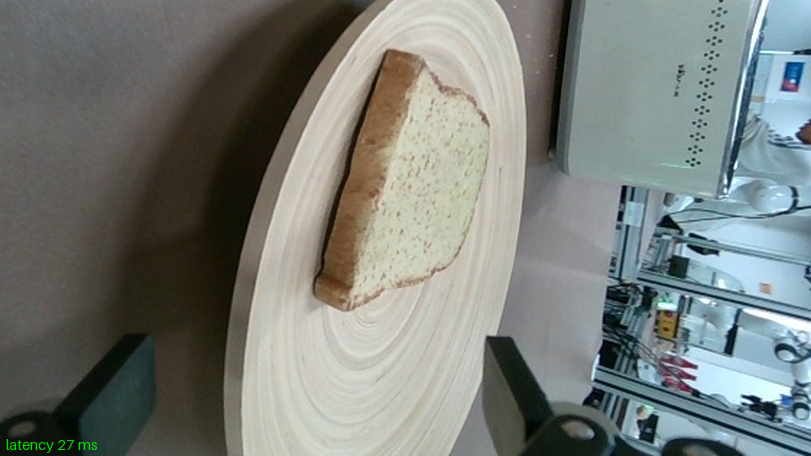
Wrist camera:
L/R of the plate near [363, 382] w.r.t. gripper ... right
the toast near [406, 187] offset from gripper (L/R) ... right 3.6 centimetres
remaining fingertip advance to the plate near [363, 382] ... 13.4 centimetres
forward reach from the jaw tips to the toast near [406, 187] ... 10.9 centimetres
